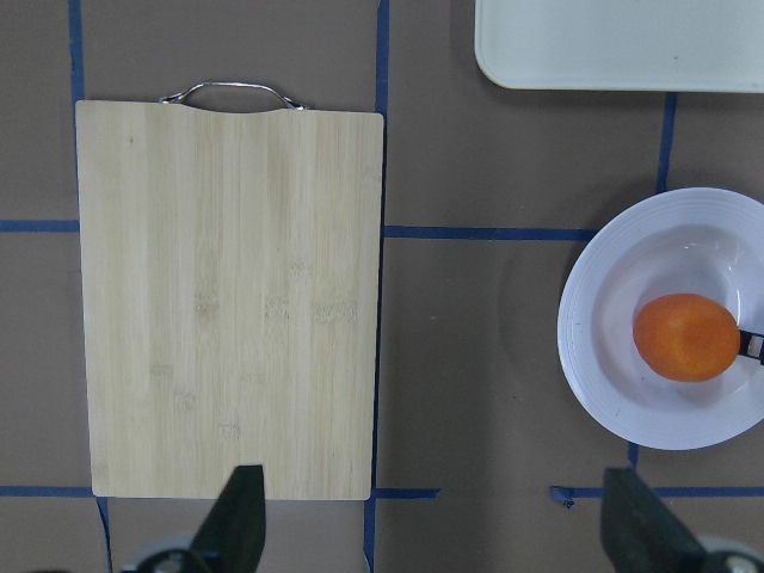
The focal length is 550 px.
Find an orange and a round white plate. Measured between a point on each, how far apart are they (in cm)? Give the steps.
Orange: at (685, 333), depth: about 43.4 cm
Round white plate: at (685, 239), depth: about 46.1 cm
Difference in the image plane: about 7.8 cm
Depth difference = 46.1 - 43.4 = 2.7 cm
Distance = sqrt(difference in the image plane^2 + depth difference^2) = sqrt(7.8^2 + 2.7^2) = 8.3 cm
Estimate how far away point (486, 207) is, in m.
0.47
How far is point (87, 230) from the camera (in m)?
0.45
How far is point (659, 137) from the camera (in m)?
0.47
